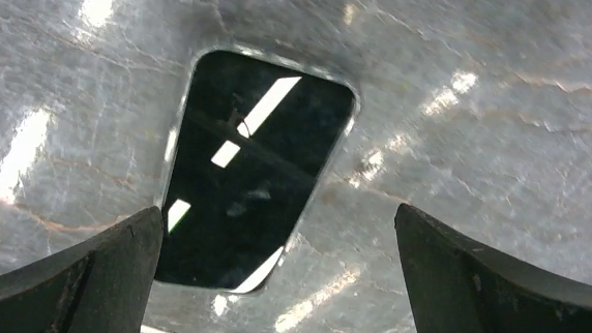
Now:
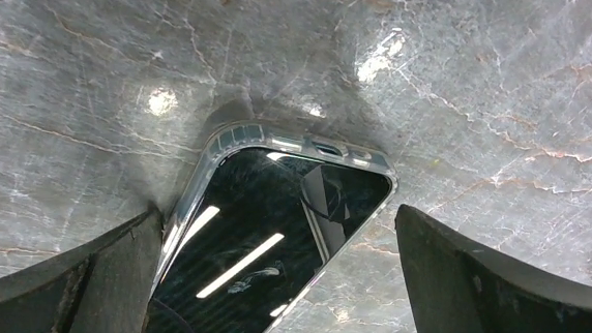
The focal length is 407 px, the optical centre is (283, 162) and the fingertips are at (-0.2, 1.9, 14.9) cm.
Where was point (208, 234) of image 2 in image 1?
[200, 143]
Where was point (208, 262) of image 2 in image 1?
[204, 175]
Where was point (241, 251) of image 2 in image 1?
[231, 166]
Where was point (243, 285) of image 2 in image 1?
[240, 208]
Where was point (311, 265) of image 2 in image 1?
[299, 189]
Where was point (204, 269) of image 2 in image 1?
[201, 183]
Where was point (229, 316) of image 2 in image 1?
[234, 248]
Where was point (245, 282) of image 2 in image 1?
[241, 204]
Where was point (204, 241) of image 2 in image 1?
[197, 150]
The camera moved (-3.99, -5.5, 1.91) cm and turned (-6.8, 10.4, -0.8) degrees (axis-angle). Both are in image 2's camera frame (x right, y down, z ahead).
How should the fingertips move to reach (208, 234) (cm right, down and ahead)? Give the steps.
Same point in image 1: (200, 143)
Lens distortion: small
With the camera's turn undone = (200, 143) rotated by (6.8, -10.4, 0.8) degrees = (118, 90)
Disparity in y = 90 − 234 = -144 px
Pixels from centre = 90 − 162 = -72 px
Depth = (focal length × move down − pixels from centre × move ahead) ÷ disparity = (407 × (-5.5) − (-72) × 1.91) ÷ (-144) = (-2238.5 − (-137.52)) ÷ (-144) = -2100.98 ÷ (-144) = 14.6 cm
Right of the camera = (x − centre x) × depth ÷ focal length = (208 − 283) × 14.6 ÷ 407 = -2.7 cm
Down from the camera = (y − centre y) × depth ÷ focal length = (234 − 162) × 14.6 ÷ 407 = 2.6 cm
From the fingertips = (right, down, depth) − fingertips = (-2.7, 2.6, 14.6) − (-0.2, 1.9, 14.9) = (-2.5, 0.7, -0.3) cm
Between the fingers? maybe
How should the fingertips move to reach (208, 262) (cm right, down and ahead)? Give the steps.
Same point in image 1: (204, 175)
Lens distortion: small
With the camera's turn undone = (204, 175) rotated by (6.8, -10.4, 0.8) degrees = (123, 124)
Disparity in y = 124 − 262 = -138 px
Pixels from centre = 124 − 162 = -38 px
Depth = (focal length × move down − pixels from centre × move ahead) ÷ disparity = (407 × (-5.5) − (-38) × 1.91) ÷ (-138) = (-2238.5 − (-72.58)) ÷ (-138) = -2165.92 ÷ (-138) = 15.7 cm
Right of the camera = (x − centre x) × depth ÷ focal length = (208 − 283) × 15.7 ÷ 407 = -2.9 cm
Down from the camera = (y − centre y) × depth ÷ focal length = (262 − 162) × 15.7 ÷ 407 = 3.9 cm
From the fingertips = (right, down, depth) − fingertips = (-2.9, 3.9, 15.7) − (-0.2, 1.9, 14.9) = (-2.7, 2.0, 0.8) cm
Between the fingers? no
